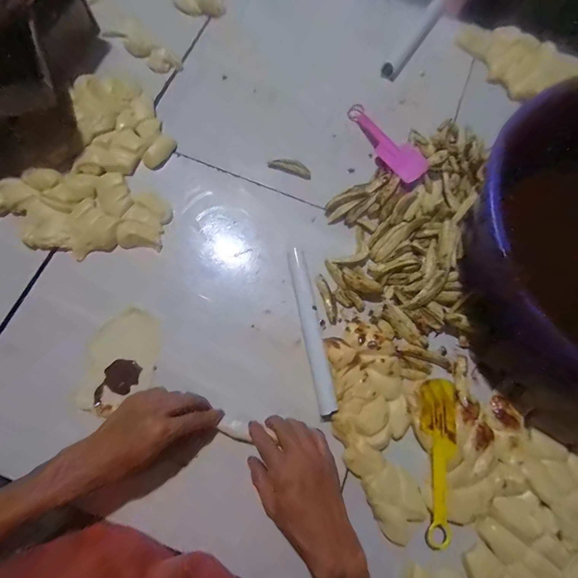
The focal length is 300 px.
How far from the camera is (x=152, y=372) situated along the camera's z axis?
0.411m

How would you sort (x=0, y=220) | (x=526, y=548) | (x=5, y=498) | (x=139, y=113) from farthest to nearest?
(x=139, y=113) > (x=0, y=220) > (x=526, y=548) > (x=5, y=498)

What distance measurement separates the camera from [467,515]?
1.249ft

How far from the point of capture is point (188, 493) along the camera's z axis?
402 millimetres

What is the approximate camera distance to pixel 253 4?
20.68 inches

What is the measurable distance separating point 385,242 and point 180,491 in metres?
0.456

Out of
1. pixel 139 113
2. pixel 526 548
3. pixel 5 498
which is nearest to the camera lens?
pixel 5 498

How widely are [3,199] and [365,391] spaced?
579mm

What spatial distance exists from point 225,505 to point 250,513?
0.035 metres

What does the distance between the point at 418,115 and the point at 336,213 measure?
0.836 ft

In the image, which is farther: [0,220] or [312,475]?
[0,220]

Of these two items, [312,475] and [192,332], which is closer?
[312,475]

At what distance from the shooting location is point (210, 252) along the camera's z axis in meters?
0.462

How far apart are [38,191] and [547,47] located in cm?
91.5

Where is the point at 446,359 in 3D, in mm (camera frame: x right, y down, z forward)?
(227, 102, 435)

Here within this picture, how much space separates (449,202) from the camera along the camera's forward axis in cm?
46.7

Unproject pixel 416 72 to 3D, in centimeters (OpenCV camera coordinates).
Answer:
(24.1, -40.8, 56.8)

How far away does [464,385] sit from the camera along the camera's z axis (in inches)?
16.52

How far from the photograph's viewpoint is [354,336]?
420mm

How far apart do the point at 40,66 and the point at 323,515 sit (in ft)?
2.133

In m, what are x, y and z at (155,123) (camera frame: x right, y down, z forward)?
(-0.225, -0.279, 0.507)

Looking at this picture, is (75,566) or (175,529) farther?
(175,529)

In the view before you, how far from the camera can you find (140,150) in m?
0.485
